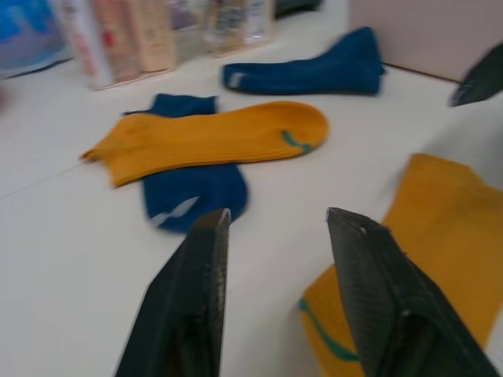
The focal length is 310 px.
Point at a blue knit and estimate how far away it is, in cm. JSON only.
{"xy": [351, 51], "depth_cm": 36.6}
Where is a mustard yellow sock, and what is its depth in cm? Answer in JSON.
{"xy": [145, 144], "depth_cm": 29.4}
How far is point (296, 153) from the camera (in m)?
0.274
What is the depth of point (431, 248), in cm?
19.2
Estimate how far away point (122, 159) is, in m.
0.284
